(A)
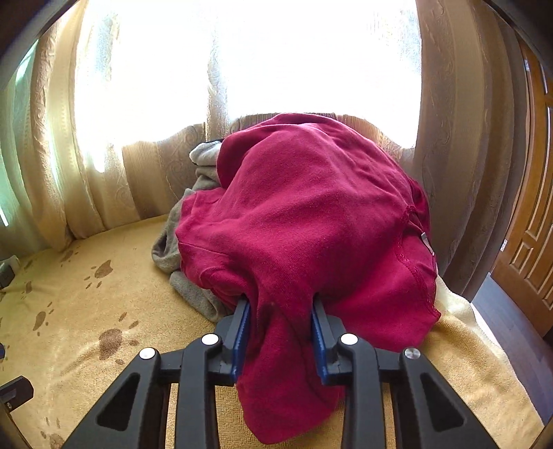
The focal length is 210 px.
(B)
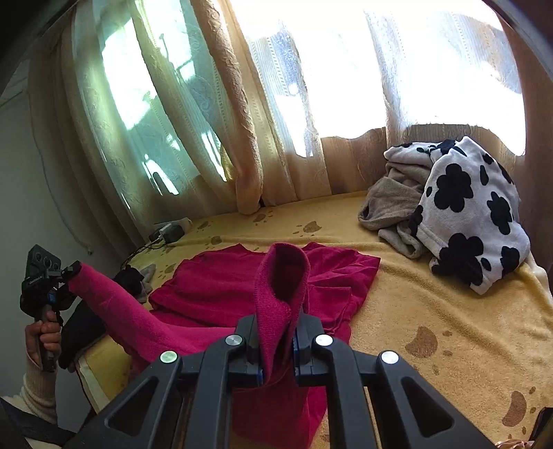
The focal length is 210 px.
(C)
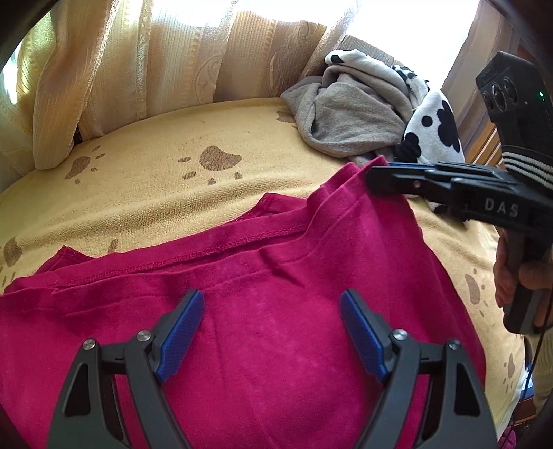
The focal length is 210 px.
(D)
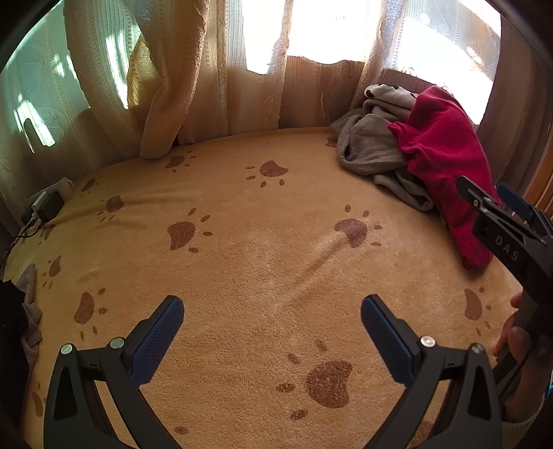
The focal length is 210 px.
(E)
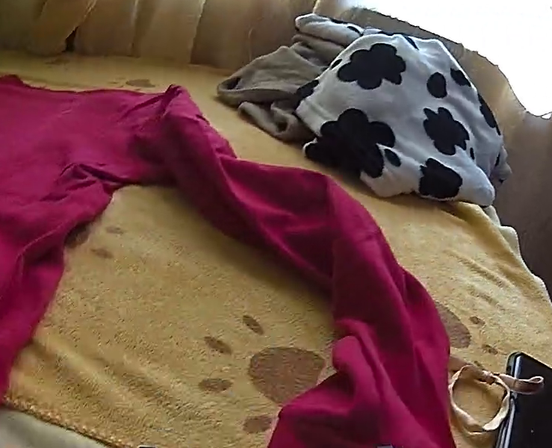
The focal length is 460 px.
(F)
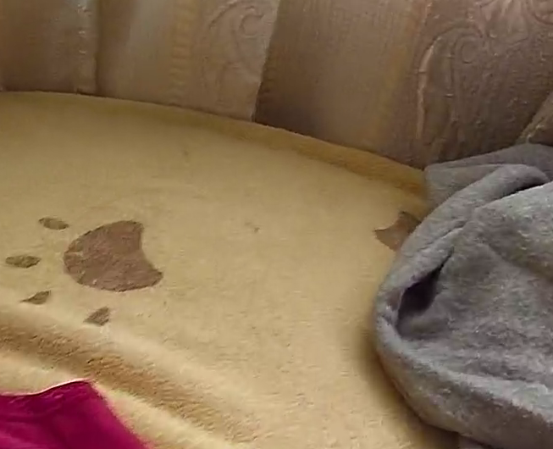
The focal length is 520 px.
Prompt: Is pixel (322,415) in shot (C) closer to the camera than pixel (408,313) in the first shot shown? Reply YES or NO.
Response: YES

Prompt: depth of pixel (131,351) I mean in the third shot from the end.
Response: 0.058 metres

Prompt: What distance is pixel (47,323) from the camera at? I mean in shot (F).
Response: 0.168 metres

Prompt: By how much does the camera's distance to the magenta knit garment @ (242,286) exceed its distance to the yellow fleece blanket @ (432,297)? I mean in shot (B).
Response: 0.119 metres

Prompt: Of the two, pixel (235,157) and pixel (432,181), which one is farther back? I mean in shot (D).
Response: pixel (235,157)

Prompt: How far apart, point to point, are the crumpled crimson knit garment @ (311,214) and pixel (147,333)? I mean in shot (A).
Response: 0.190 metres

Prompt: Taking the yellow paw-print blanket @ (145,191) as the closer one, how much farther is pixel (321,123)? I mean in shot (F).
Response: 0.059 metres

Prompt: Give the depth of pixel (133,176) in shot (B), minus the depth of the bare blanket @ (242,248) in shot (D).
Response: 0.514 metres

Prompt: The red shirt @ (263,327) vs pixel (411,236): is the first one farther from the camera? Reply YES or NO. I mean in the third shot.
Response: NO

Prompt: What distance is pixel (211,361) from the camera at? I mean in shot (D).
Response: 0.147 metres

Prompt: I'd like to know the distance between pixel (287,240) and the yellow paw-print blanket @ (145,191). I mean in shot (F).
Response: 0.072 metres

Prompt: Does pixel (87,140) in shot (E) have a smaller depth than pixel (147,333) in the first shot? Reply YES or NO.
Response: NO

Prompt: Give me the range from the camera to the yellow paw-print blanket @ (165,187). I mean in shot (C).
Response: 0.168 metres

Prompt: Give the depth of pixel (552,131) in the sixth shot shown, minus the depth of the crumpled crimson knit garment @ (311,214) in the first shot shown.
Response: 0.141 metres

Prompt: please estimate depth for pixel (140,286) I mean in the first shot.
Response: 0.222 metres

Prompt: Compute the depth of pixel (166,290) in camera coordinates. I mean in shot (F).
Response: 0.198 metres

